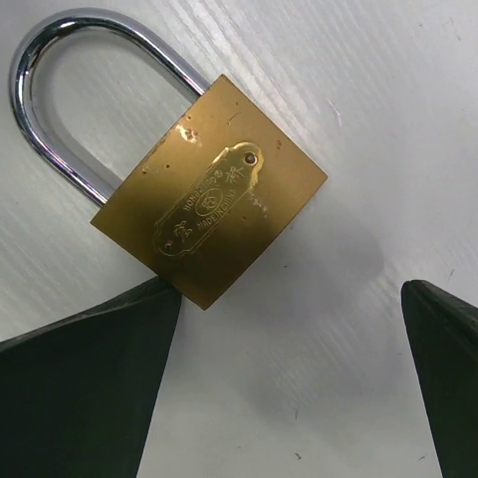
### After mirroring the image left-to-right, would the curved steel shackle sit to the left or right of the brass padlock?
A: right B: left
A

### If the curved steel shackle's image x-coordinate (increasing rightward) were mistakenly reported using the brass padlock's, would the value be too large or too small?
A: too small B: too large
B

